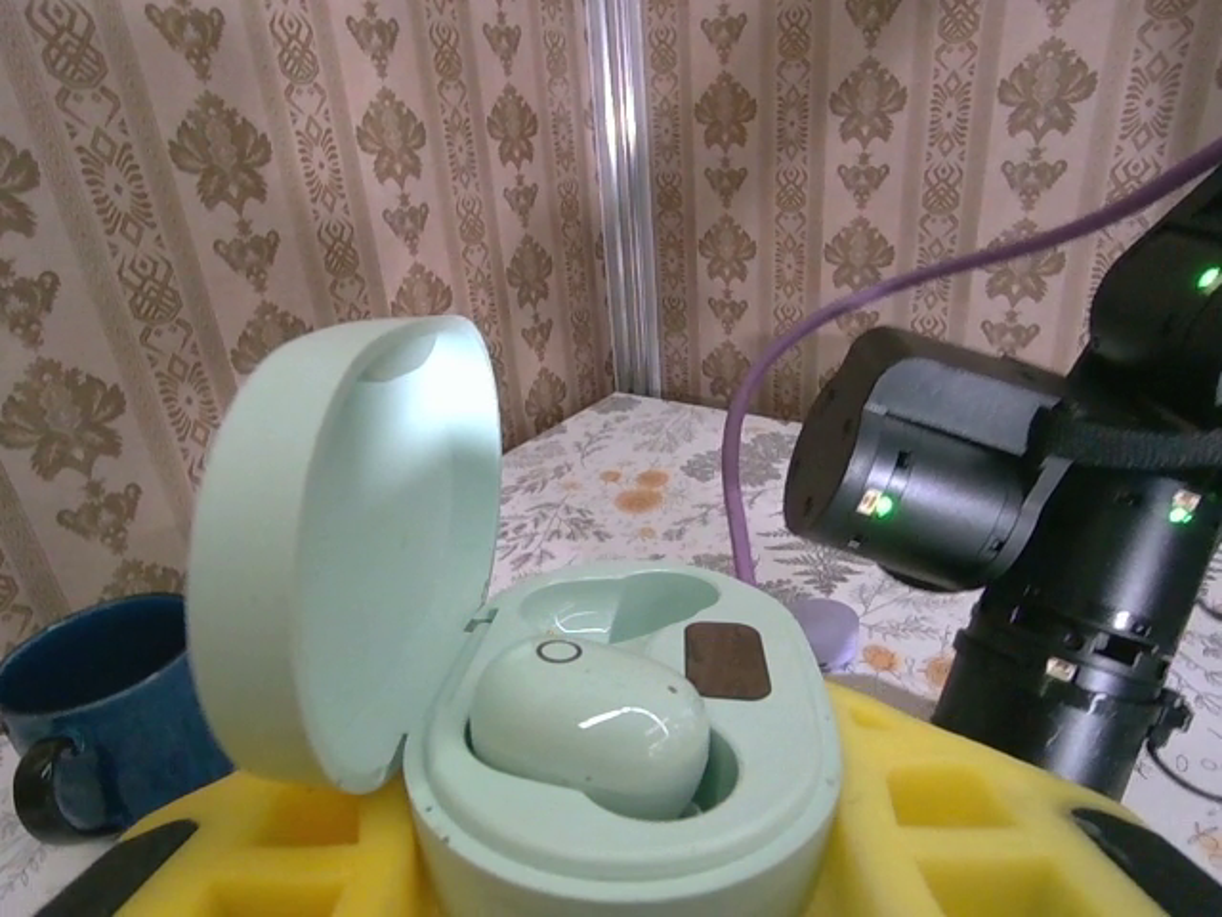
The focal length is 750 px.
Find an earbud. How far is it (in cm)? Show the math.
Pixel: (592, 717)
Opposite edges: (481, 680), (705, 762)
Apparent size = √((705 - 481)² + (762 - 680)²) = 239 px
Physical size ≈ 2.1 cm
Distance = focal length × physical size / apparent size = 750 × 2.1 / 239 = 6.6 cm
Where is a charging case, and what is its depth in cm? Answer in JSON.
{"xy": [346, 629], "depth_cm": 6.8}
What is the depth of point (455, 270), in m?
0.666
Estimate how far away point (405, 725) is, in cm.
6.8
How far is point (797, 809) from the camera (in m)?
0.057
